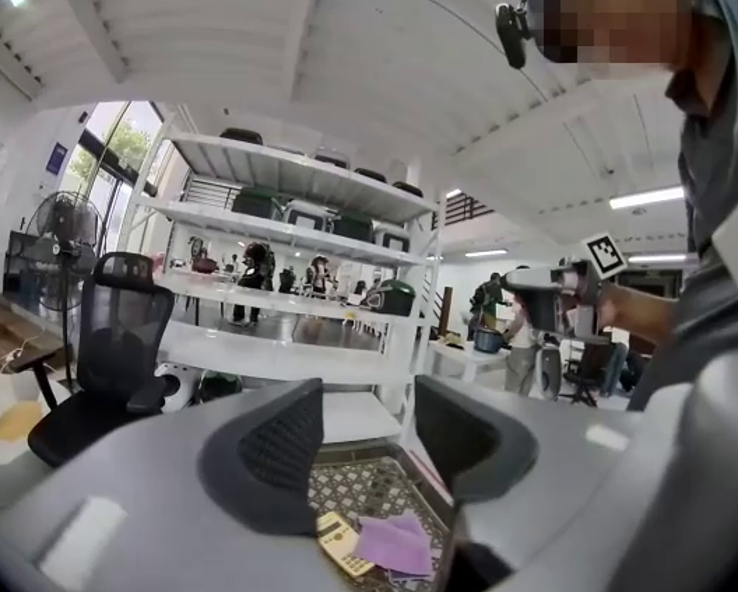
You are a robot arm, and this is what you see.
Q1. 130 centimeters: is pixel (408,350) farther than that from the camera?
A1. Yes.

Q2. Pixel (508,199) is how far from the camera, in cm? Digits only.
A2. 255.2

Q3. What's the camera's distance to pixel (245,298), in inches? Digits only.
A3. 39.6

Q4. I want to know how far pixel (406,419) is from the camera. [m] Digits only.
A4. 1.439

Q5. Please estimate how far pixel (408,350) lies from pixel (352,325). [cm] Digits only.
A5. 337.4

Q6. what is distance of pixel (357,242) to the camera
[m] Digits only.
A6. 1.200

